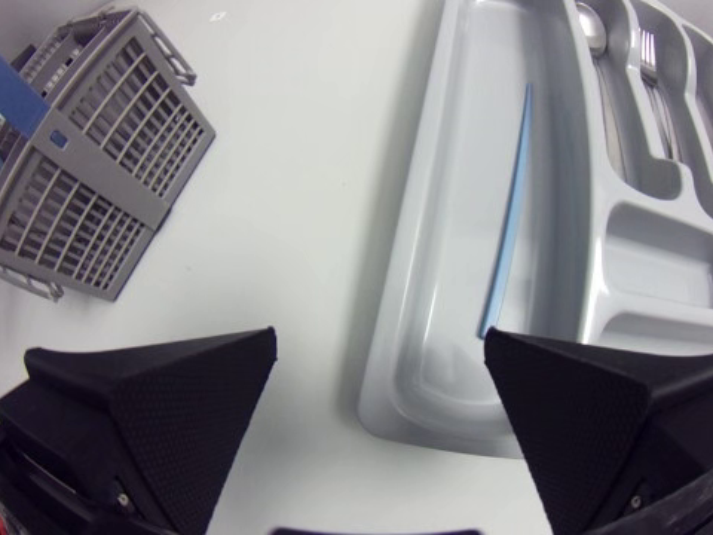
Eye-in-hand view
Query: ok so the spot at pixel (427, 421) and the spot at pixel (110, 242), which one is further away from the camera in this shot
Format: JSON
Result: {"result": "spot at pixel (110, 242)"}
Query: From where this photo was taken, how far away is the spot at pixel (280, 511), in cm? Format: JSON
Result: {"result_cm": 14.5}
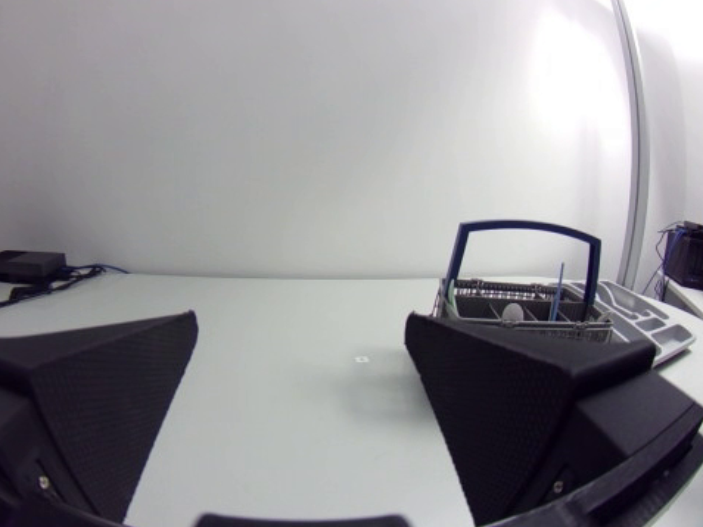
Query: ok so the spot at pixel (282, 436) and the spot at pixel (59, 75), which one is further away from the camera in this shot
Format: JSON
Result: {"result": "spot at pixel (59, 75)"}
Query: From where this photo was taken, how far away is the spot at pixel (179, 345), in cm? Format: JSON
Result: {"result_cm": 8.4}
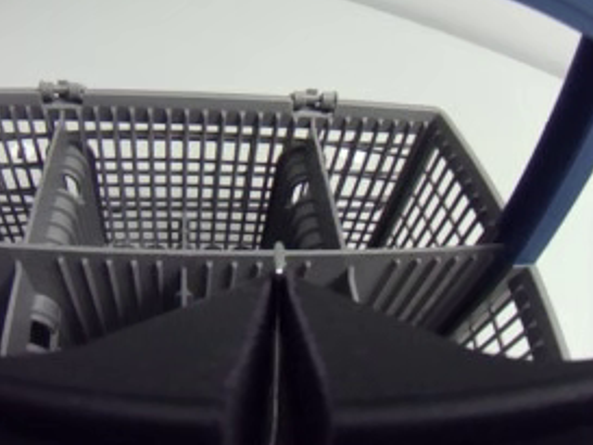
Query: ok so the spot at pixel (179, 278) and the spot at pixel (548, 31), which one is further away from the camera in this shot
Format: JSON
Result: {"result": "spot at pixel (548, 31)"}
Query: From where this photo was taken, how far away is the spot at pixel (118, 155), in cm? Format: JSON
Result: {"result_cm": 18.0}
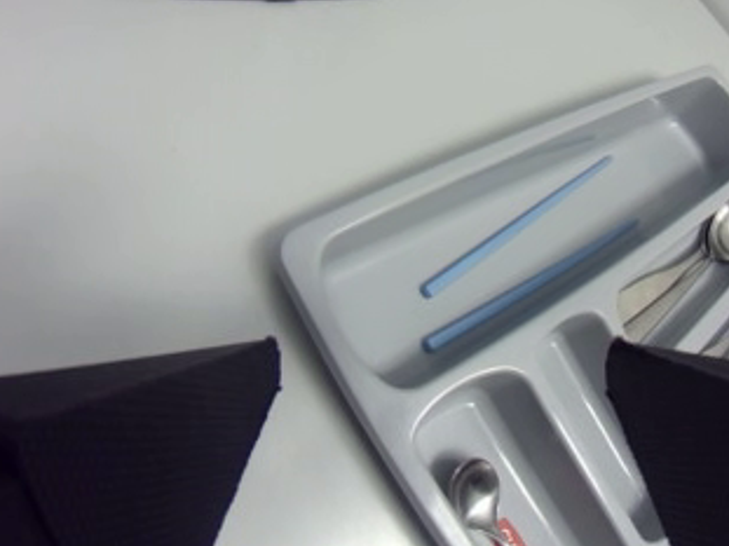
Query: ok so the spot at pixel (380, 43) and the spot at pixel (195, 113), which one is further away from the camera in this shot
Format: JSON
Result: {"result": "spot at pixel (380, 43)"}
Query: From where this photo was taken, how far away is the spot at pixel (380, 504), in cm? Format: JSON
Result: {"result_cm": 22.6}
